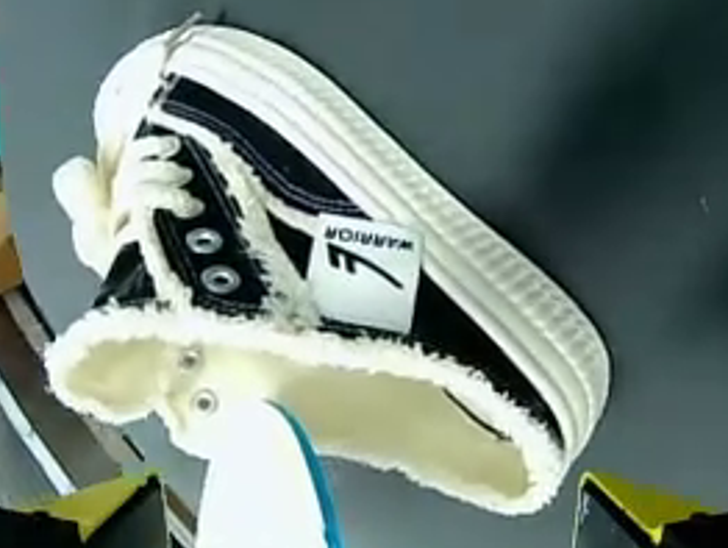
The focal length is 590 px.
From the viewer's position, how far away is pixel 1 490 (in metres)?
2.20

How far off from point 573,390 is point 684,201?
2.71 inches

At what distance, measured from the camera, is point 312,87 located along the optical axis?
212 millimetres

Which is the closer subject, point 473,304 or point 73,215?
point 473,304

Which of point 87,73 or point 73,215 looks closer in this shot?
point 73,215

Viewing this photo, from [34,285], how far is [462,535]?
70.9 centimetres

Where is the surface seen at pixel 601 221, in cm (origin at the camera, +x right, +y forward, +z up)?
(7.5, 17.3, 1.6)

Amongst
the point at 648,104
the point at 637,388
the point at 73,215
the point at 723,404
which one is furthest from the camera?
the point at 73,215

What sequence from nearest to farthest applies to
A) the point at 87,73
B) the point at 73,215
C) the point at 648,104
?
the point at 648,104 → the point at 73,215 → the point at 87,73

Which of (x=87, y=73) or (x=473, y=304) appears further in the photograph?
(x=87, y=73)

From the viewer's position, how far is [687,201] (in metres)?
0.15

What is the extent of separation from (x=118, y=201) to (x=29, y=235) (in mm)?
568

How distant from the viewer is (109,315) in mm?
152

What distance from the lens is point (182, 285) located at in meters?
0.16

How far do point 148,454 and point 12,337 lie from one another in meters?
1.61

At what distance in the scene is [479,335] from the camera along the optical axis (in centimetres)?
17.7

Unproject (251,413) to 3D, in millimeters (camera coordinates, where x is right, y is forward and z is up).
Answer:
(-35, 176, -43)

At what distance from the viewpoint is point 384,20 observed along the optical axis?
0.19 m

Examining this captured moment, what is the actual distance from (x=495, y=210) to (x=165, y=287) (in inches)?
4.41

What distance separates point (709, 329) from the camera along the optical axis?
0.16 metres

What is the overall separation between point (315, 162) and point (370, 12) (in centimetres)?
5.8

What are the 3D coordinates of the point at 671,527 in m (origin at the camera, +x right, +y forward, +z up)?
(0.045, 0.071, -0.037)

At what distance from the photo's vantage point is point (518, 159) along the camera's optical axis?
0.18m
